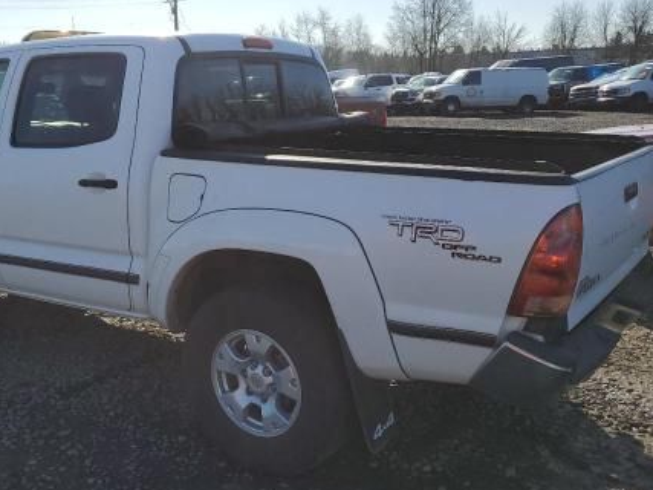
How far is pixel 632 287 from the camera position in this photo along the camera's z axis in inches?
141

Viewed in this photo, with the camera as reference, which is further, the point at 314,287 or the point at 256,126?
the point at 256,126

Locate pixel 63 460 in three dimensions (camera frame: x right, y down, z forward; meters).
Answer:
(-1.24, 1.02, 3.49)

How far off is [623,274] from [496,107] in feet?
96.6

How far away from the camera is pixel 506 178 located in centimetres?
267

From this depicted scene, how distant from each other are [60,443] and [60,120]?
1.66 meters

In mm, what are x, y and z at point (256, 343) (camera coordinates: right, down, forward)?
(-310, 433, 3308)

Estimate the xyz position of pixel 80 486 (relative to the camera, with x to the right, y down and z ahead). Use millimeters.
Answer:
(-1090, 1068, 3268)

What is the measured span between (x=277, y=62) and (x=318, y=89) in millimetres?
454

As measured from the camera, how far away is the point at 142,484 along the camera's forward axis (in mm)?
3295

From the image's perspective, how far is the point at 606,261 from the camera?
321 centimetres

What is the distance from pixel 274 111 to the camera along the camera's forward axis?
4.42m

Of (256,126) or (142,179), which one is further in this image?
(256,126)

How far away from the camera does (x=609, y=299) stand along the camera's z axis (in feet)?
11.0

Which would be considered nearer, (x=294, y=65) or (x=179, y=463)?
(x=179, y=463)

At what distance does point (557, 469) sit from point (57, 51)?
323 centimetres

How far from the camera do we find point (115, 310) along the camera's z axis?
380 cm

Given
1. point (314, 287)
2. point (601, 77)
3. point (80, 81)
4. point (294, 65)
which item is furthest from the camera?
point (601, 77)

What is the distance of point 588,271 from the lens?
294cm

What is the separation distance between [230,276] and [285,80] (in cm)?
154

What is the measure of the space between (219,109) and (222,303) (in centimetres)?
117

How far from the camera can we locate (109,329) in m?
5.28

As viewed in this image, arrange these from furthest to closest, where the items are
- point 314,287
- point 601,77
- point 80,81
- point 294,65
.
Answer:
point 601,77 → point 294,65 → point 80,81 → point 314,287
